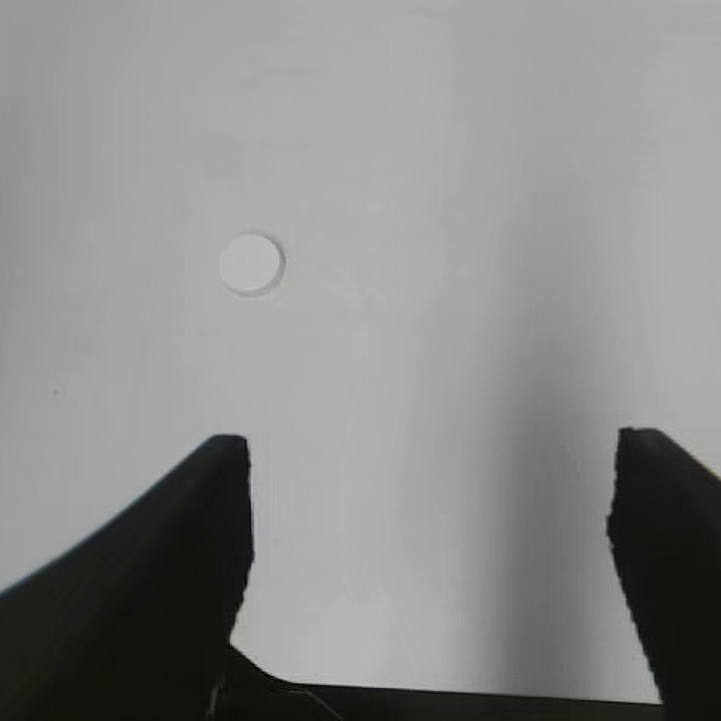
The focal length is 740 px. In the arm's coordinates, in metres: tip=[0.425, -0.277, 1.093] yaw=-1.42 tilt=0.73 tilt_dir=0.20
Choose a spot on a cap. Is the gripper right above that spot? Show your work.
Cap: pixel (251, 265)
Spot straight below the gripper: (447, 539)
Gap right in the picture ~ -0.123 m
Gap up in the picture ~ 0.170 m
Picture right, in the arm's axes = (cos(yaw), sin(yaw)) = (cos(-1.42), sin(-1.42)) = (0.150, -0.989)
Picture up, in the arm's axes = (-sin(yaw), cos(yaw)) = (0.989, 0.150)
Move = gap right * picture right + gap up * picture up = -0.123 * (0.150, -0.989) + 0.170 * (0.989, 0.150) = (0.150, 0.147) m
Goal = tip + move = (0.425, -0.277) + (0.150, 0.147) = (0.575, -0.130) m
Distance to move = sqrt(0.150**2 + 0.147**2) = 0.210 m
Lined up (within 0.02 m)? 0.210 >= 0.02, so no
